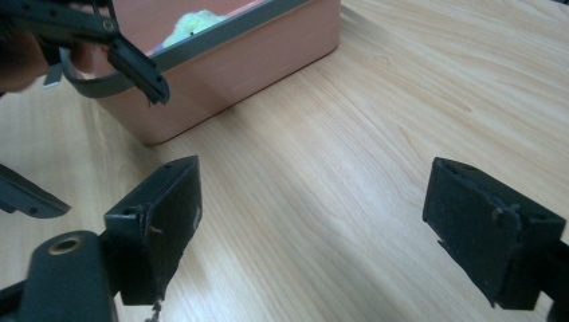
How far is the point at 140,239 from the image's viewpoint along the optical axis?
0.064 metres

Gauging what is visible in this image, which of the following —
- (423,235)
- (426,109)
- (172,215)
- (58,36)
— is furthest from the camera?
(426,109)

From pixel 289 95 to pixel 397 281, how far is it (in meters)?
0.194

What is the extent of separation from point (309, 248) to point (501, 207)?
0.152 metres

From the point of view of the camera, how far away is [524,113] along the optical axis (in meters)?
0.240

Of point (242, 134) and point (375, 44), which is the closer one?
point (242, 134)

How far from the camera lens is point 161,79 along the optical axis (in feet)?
0.588

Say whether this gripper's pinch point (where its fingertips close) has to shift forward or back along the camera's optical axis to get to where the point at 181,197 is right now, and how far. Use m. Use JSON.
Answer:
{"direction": "back", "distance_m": 0.032}

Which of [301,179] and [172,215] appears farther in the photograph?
[301,179]

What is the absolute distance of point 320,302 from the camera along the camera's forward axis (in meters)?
0.185

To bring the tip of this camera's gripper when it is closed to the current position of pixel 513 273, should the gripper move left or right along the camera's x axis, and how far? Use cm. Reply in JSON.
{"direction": "right", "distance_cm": 4.3}

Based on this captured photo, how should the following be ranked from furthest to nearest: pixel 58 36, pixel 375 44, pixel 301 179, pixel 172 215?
pixel 375 44, pixel 301 179, pixel 58 36, pixel 172 215

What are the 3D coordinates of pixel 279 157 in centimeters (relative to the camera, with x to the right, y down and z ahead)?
(-0.4, -0.3, 25.5)

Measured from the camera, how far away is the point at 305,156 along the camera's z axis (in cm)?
25.2

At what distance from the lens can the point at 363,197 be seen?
221 mm

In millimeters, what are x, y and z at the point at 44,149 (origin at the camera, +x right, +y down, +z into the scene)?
(-258, -12, 312)

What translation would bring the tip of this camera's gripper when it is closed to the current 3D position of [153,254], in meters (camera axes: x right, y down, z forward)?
(-0.039, 0.015, -0.046)

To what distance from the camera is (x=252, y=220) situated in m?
0.225

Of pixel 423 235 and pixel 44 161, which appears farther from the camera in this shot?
pixel 44 161

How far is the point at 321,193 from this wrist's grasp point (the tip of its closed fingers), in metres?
0.120

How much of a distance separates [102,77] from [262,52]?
13.4 centimetres

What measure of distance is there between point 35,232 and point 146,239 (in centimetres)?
26.7

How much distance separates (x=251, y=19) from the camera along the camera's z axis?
0.784ft

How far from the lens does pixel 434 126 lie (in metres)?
0.247

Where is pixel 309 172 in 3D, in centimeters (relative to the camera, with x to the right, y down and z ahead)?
(2.1, 1.0, 24.2)

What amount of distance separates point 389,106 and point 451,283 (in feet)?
0.506

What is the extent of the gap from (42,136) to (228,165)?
0.771 feet
